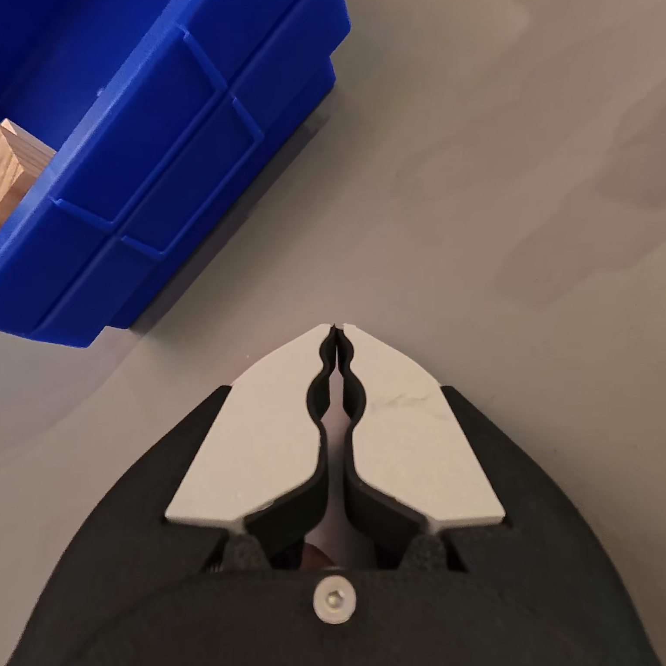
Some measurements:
If you measured straight from the spot at pixel (x=208, y=193) to the spot at pixel (x=72, y=483) with a ruler, what would you get? In cm, please. Digits only.
18.0

If you measured straight from the spot at pixel (x=261, y=496) to the spot at pixel (x=266, y=594) with a ruler, what would you get? In cm, please. Digits only.
1.9

Where along the depth axis is the spot at pixel (x=261, y=496), counting from the camera? In cm, please. Digits only.
6.5

Quick one: the spot at pixel (x=163, y=99) or the spot at pixel (x=266, y=594), which is farther out from the camera?
spot at pixel (x=163, y=99)

Could you tell me how far apart the spot at pixel (x=636, y=486) and the spot at pixel (x=479, y=246) really are? In cm, please. Digits only.
9.7

